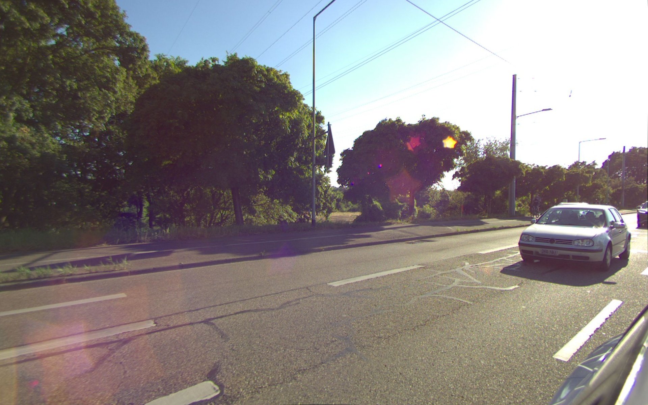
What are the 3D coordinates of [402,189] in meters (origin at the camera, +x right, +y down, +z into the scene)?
(4.76, -0.50, 19.21)

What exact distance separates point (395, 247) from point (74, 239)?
900 cm

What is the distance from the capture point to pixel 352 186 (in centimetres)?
1941

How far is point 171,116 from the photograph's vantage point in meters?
10.2

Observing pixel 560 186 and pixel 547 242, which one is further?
pixel 560 186

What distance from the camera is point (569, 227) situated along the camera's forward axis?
25.4 feet

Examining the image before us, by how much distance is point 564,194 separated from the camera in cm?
3749

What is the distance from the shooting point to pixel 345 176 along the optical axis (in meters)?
18.4

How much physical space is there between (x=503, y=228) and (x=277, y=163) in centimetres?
1234

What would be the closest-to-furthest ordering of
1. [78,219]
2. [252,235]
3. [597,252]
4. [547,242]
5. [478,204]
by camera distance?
[597,252] → [547,242] → [252,235] → [78,219] → [478,204]

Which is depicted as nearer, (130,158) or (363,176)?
(130,158)

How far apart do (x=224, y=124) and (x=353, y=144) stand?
9269mm

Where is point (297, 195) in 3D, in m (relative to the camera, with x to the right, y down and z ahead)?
(-0.97, -0.11, 14.95)

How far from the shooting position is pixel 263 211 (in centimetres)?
1995

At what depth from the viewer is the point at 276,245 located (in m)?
9.72

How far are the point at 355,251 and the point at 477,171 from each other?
19193 mm

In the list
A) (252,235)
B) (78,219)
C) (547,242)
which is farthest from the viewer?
(78,219)

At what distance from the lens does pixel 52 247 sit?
8303 millimetres

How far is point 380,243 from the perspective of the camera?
11295 millimetres

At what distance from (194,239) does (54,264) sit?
3.94 metres

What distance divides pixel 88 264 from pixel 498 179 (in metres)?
25.1

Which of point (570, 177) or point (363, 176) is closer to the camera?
point (363, 176)

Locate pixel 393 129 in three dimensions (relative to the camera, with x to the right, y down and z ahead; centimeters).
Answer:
(360, -324, 1627)
